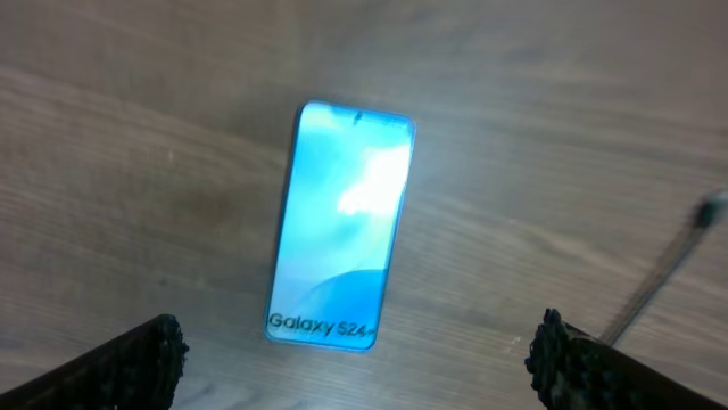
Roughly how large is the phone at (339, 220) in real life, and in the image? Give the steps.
True span ≈ 16.1 cm
Edge pixels: (319, 345), (359, 107)
Span in the image = √((359 - 319)² + (345 - 107)²) = 241 px
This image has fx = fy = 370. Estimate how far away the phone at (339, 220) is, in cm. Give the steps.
Depth = focal length · true span / span in the image = 370 · 16.1 / 241 = 24.7 cm
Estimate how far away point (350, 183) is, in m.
0.24
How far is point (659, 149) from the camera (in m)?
0.28
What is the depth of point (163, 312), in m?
0.24
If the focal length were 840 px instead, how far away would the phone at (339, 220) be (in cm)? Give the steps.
Depth = focal length · true span / span in the image = 840 · 16.1 / 241 = 56.1 cm
